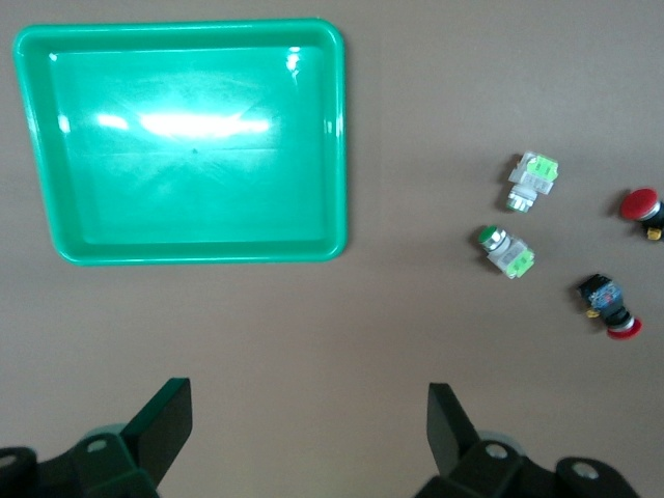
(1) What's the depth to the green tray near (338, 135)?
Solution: roughly 427 millimeters
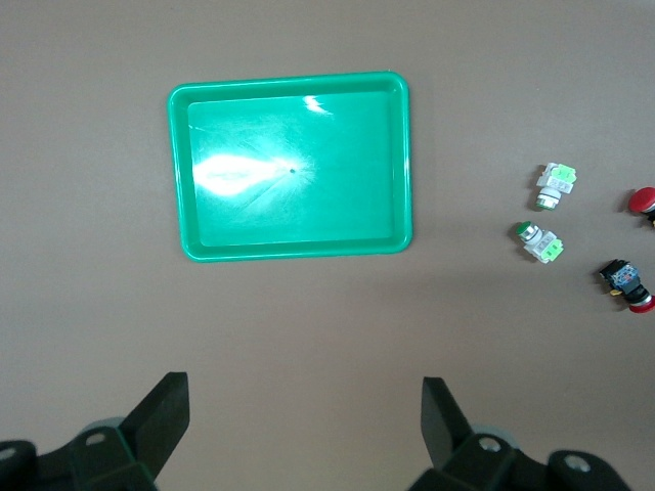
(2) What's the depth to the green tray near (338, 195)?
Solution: roughly 589 millimeters
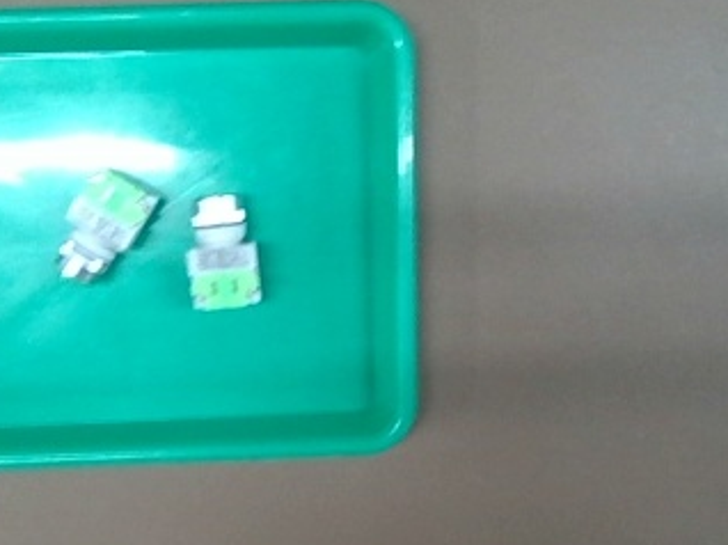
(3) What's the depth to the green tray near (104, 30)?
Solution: roughly 482 millimeters
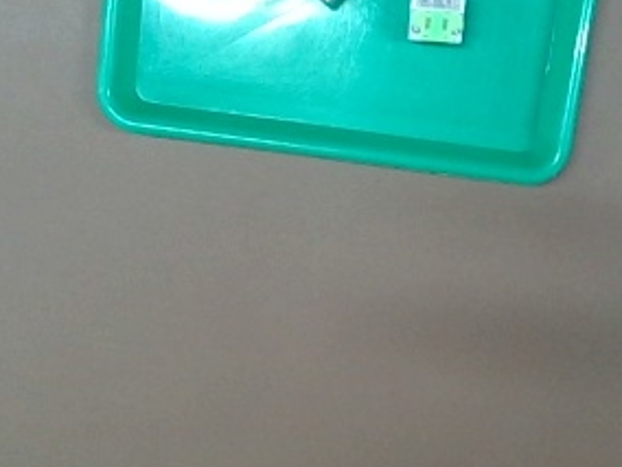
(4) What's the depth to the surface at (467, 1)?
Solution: roughly 602 millimeters
